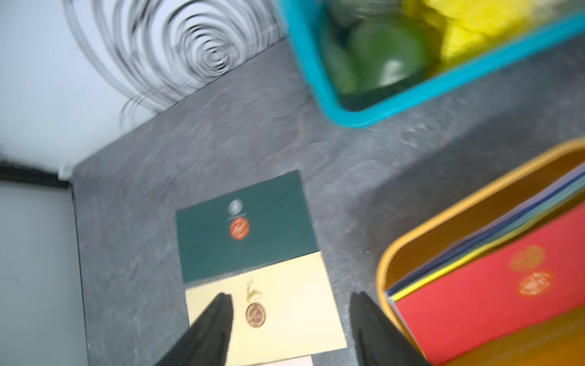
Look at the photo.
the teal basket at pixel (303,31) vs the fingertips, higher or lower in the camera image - higher
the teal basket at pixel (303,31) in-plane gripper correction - 1.3 cm to the right; 12.4 cm up
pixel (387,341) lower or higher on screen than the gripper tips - lower
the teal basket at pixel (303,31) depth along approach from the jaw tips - 18.9 cm
